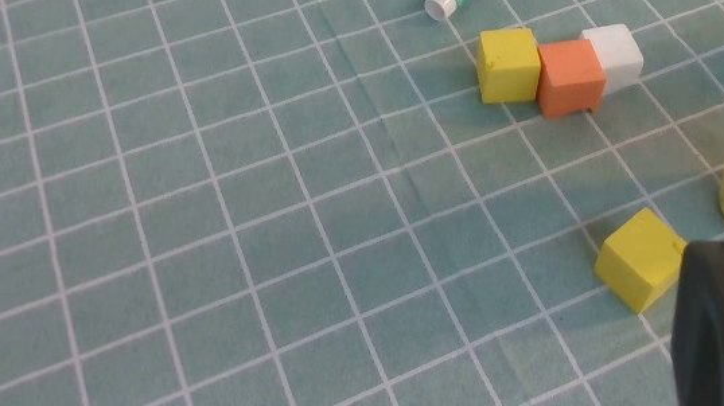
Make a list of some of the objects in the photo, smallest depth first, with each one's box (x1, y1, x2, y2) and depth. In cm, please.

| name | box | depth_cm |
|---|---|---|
| yellow cube | [595, 208, 686, 313] | 43.3 |
| orange cube | [537, 39, 607, 118] | 50.7 |
| yellow cube | [476, 28, 541, 104] | 51.3 |
| white cube | [580, 24, 643, 95] | 53.5 |

